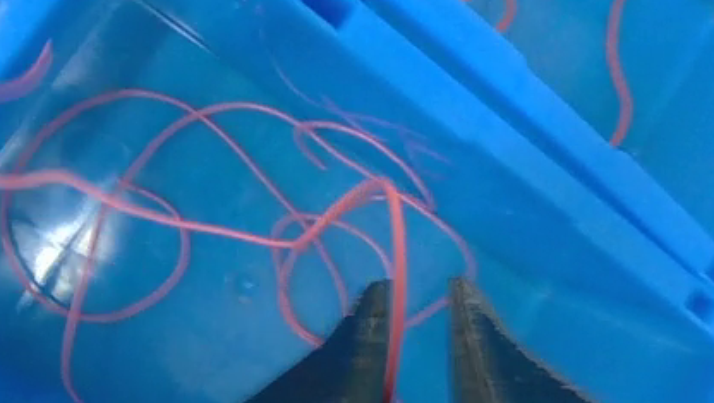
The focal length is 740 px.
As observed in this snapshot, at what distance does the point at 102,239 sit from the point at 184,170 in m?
0.04

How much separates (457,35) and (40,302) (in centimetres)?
17.0

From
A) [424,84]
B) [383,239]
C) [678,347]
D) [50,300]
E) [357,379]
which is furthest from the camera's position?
[383,239]

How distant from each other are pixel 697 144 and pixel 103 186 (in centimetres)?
22.7

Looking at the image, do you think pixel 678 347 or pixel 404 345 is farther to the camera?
pixel 404 345

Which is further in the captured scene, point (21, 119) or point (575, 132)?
point (21, 119)

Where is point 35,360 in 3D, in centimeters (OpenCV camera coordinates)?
(-10.7, 5.4, 25.9)

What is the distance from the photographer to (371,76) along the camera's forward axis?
0.584 ft

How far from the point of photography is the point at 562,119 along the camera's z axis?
18.6 centimetres

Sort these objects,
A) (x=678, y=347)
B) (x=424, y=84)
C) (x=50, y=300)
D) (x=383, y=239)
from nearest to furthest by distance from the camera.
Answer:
(x=424, y=84), (x=678, y=347), (x=50, y=300), (x=383, y=239)

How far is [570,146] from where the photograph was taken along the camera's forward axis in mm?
187

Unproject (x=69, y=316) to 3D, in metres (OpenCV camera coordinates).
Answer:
(-0.097, 0.039, 0.261)

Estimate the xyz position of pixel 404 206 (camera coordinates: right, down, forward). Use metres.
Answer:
(0.019, 0.002, 0.292)

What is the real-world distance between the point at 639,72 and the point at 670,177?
2.14 inches

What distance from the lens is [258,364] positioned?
281 mm

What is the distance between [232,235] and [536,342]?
13.2cm

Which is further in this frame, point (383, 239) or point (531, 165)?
point (383, 239)

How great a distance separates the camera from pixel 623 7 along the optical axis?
31.3cm

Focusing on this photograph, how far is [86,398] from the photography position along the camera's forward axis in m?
0.26

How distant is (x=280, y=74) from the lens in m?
0.25

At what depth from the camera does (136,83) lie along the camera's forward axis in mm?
260

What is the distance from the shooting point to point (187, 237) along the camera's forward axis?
270 mm

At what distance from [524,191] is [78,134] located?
0.498 feet
